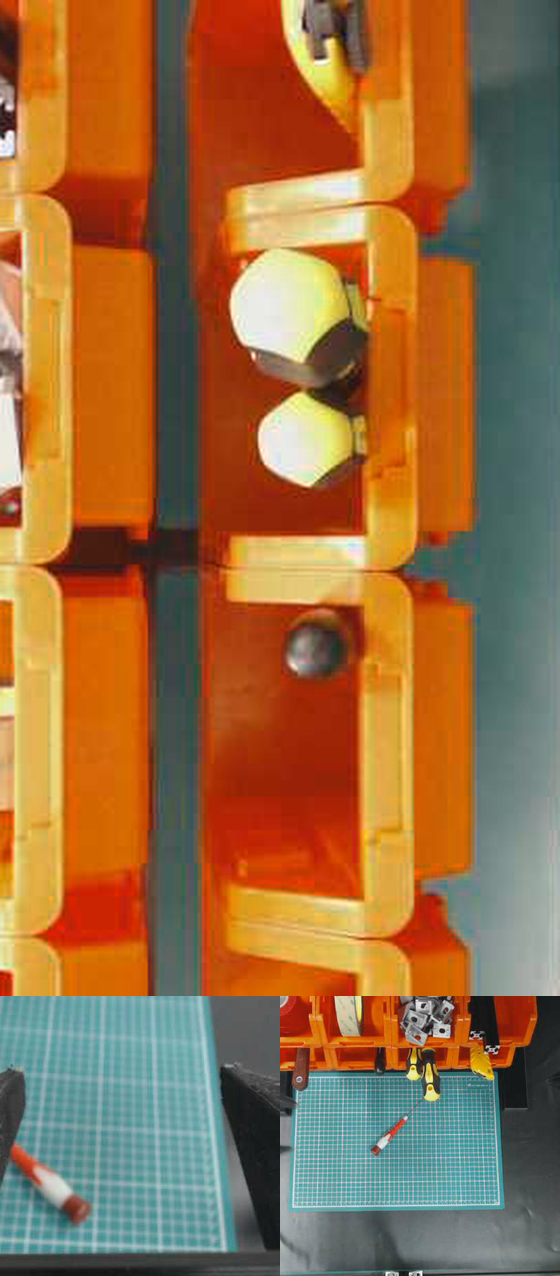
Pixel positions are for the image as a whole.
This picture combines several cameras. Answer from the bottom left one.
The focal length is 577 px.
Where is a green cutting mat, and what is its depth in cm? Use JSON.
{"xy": [120, 1050], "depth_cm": 55.2}
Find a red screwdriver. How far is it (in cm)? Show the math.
Location: (51, 1185)
Opposite edges: (39, 1192), (56, 1175)
Span in the image = √((56 − 39)² + (1192 − 1175)²) = 24 px
Physical span ≈ 1.8 cm
Depth = focal length × physical span ÷ span in the image = 577 × 1.8 ÷ 24 = 43.3 cm
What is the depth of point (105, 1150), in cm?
48.1
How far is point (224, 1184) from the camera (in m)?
0.476
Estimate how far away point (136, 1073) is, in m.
0.537
